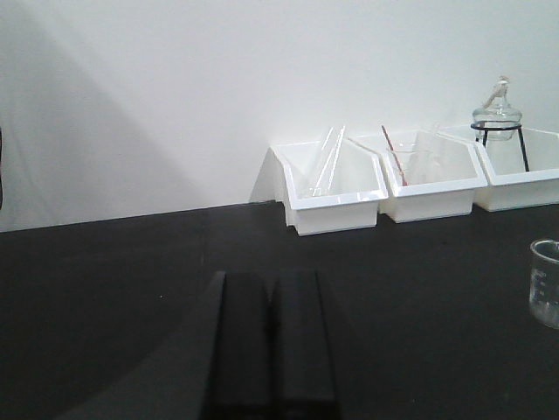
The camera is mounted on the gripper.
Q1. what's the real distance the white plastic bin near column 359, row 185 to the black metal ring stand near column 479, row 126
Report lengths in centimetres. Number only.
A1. 24.1

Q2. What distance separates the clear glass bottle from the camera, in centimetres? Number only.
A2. 75.5

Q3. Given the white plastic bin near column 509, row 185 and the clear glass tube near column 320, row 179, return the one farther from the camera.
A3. clear glass tube

